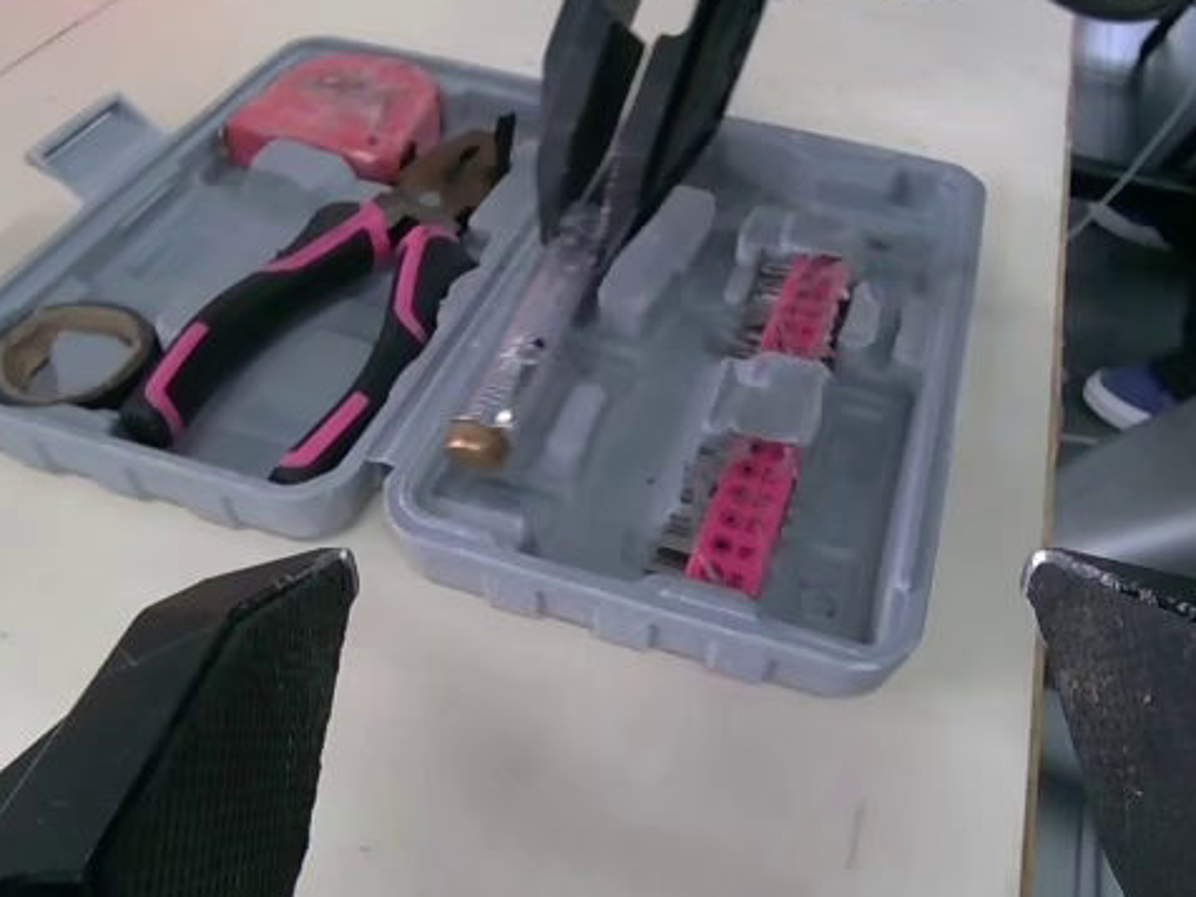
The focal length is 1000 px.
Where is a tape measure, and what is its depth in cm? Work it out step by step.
Location: (327, 111)
Edge pixels: (246, 100), (441, 127)
Size in pixels = sqrt((441 - 246)^2 + (127 - 100)^2) = 197 px
Real size ≈ 6.3 cm
Depth = focal length * real size / size in pixels = 1000 * 6.3 / 197 = 32.0 cm
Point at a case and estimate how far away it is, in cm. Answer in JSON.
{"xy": [626, 636], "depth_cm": 20.8}
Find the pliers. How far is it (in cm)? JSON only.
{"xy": [260, 302], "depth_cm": 25.6}
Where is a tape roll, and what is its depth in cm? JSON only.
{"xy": [71, 353], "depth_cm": 25.2}
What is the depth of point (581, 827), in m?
0.186
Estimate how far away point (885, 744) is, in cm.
20.1
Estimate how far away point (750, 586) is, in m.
0.208
